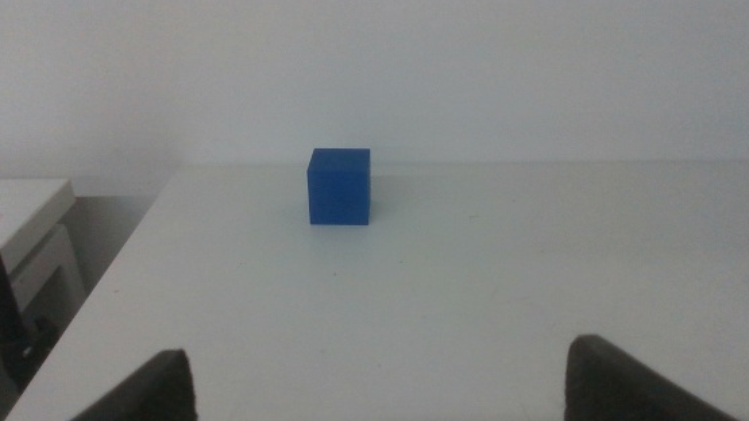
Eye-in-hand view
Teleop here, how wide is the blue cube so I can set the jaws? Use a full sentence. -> The blue cube measures 2.1 in across.
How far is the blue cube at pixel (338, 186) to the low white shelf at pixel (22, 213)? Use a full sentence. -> The Euclidean distance from the blue cube to the low white shelf measures 11.5 in.
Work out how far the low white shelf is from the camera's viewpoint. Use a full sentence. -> The depth of the low white shelf is 21.8 in.
